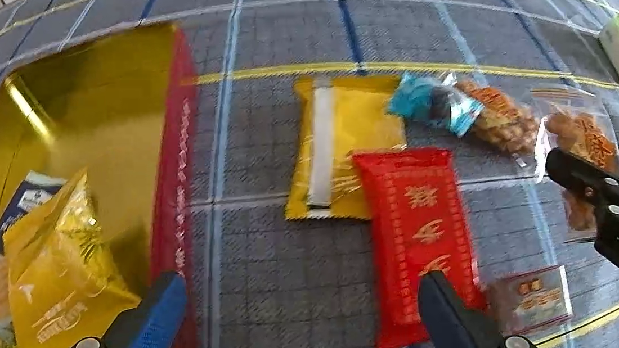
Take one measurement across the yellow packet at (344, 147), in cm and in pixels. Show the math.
Physical size ≈ 6.1 cm
Opposite edges: (299, 147), (404, 147)
Size in the image = 404 - 299 = 105 px
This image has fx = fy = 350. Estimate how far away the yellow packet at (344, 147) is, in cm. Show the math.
Depth = focal length × physical size / size in the image = 350 × 6.1 / 105 = 20.3 cm
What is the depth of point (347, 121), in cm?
20.0
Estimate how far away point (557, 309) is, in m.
0.14
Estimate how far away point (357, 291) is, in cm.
16.9
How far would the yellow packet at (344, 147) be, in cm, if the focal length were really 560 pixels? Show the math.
Depth = focal length × physical size / size in the image = 560 × 6.1 / 105 = 32.5 cm
